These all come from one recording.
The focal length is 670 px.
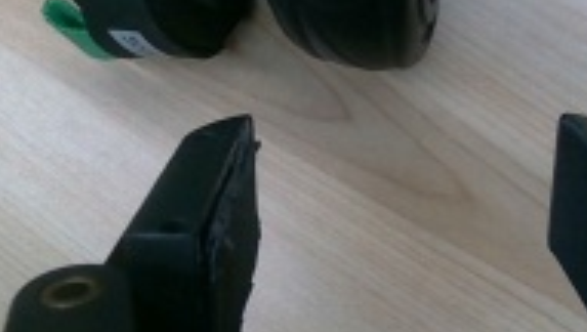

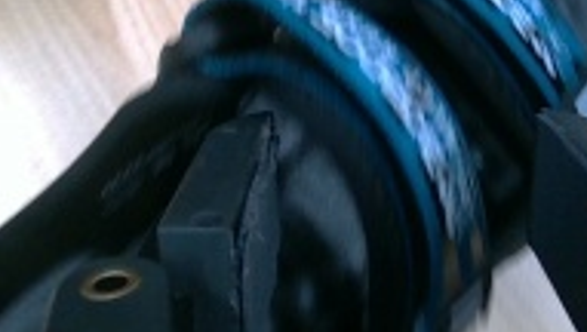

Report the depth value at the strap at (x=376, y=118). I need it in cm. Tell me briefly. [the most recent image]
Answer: The strap at (x=376, y=118) is at a depth of 10.0cm.
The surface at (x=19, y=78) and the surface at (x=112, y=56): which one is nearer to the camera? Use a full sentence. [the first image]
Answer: Out of the surface at (x=19, y=78) and the surface at (x=112, y=56), closest to the camera is the surface at (x=112, y=56).
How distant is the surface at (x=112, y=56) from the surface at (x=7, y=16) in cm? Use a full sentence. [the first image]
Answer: As the crow flies, the surface at (x=7, y=16) to the surface at (x=112, y=56) is 5.0cm.
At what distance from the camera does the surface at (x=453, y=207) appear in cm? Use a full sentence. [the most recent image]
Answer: The surface at (x=453, y=207) has a depth from the camera of 10.4cm.
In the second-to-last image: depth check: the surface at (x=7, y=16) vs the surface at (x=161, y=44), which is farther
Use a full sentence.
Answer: Looking at the surface at (x=7, y=16) and the surface at (x=161, y=44), the one further back is the surface at (x=7, y=16).
